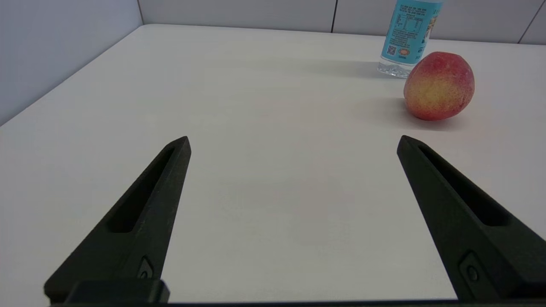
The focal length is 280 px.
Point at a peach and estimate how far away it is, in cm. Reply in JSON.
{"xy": [438, 88], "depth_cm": 29.5}
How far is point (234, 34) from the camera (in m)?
0.551
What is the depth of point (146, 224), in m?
0.077
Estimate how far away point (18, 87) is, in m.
0.314
